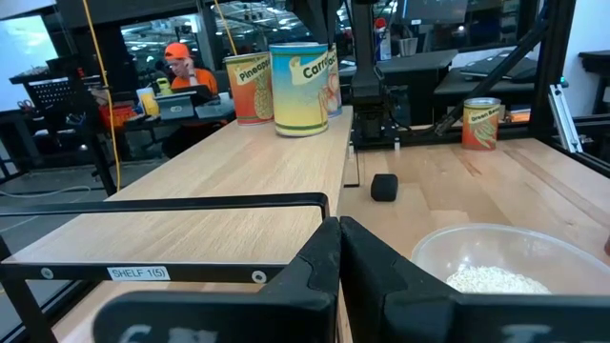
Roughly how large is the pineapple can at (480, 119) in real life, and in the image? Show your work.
True span ≈ 10.6 cm
Opposite edges: (479, 150), (482, 98)
Span in the image = √((482 - 479)² + (150 - 98)²) = 52 px
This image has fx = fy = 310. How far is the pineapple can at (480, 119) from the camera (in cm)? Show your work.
Distance = focal length × true span / span in the image = 310 × 10.6 / 52 = 63.2 cm
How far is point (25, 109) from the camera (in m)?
2.123
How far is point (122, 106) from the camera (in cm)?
208.3
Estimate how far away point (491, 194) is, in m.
0.477
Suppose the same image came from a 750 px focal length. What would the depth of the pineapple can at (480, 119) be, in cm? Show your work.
Distance = focal length × true span / span in the image = 750 × 10.6 / 52 = 152.9 cm
